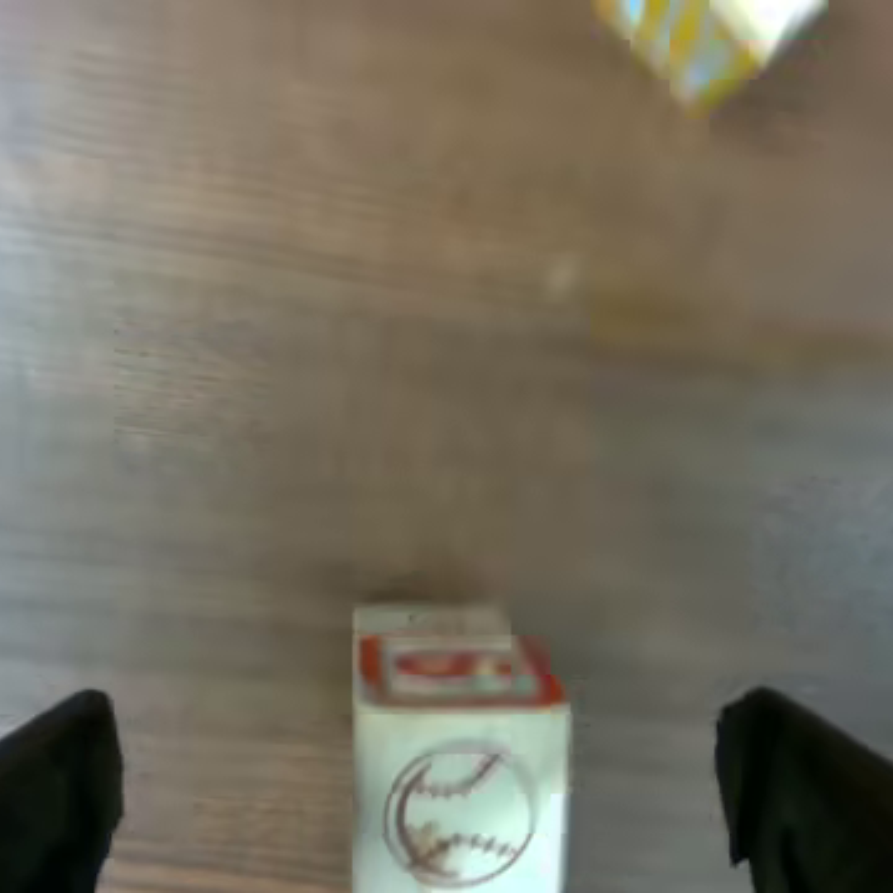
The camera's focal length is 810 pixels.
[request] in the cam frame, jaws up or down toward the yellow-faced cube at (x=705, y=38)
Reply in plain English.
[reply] In image space, the end effector points at the yellow-faced cube at (x=705, y=38) after moving up.
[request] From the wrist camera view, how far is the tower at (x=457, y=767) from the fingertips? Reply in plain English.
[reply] The straight-line distance between the gripper tips and the tower at (x=457, y=767) is 0.014 m.
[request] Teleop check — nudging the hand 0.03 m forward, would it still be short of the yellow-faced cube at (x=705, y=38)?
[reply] Yes.
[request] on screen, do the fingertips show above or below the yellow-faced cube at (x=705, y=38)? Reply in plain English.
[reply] The fingertips appear below the yellow-faced cube at (x=705, y=38) in the camera image.
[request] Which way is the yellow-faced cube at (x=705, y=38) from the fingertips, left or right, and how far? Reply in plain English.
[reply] Measured sideways from the fingers, the position of the yellow-faced cube at (x=705, y=38) is 0.048 m to the right.
